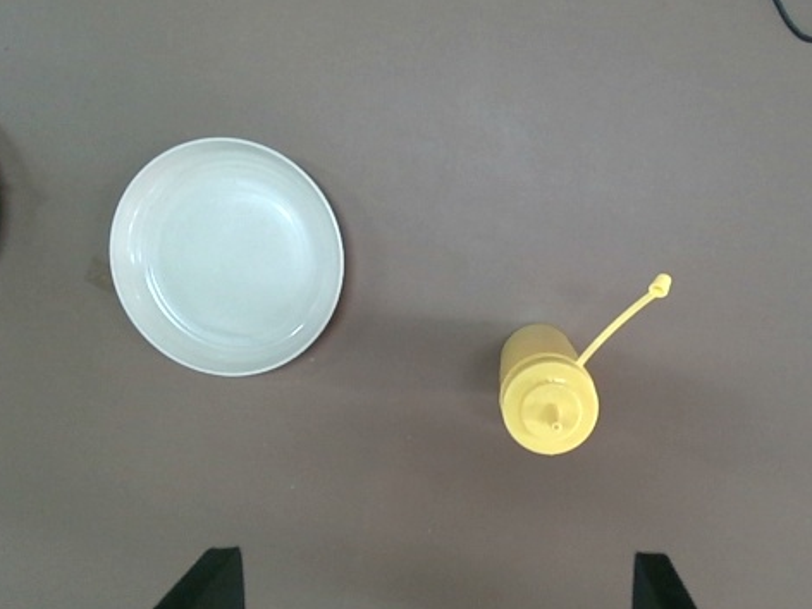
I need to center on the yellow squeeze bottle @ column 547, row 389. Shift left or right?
right
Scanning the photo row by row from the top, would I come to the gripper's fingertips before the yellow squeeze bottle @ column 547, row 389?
no
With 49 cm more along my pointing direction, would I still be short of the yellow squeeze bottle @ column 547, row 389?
no
